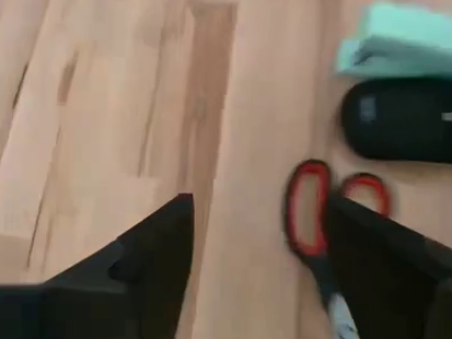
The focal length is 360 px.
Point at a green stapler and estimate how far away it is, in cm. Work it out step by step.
Location: (428, 45)
Opposite edges: (430, 74), (438, 12)
Size in the image = √((438 − 430)² + (74 − 12)²) = 63 px
Physical size ≈ 4.2 cm
Depth = focal length × physical size / size in the image = 360 × 4.2 / 63 = 24.0 cm
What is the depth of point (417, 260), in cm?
6.4
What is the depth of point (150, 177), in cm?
27.2
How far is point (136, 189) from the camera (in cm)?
27.1
